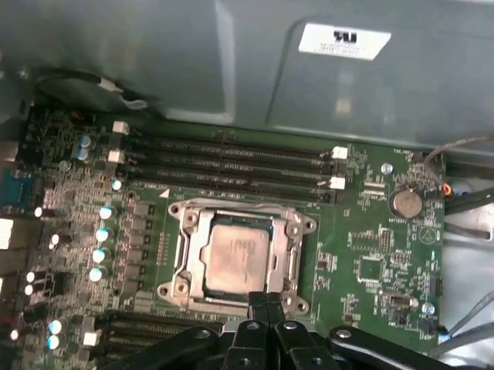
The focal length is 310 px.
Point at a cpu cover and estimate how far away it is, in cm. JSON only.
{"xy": [297, 250], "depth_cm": 20.6}
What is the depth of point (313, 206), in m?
0.21
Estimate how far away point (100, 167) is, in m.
0.21
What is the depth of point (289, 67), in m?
0.13
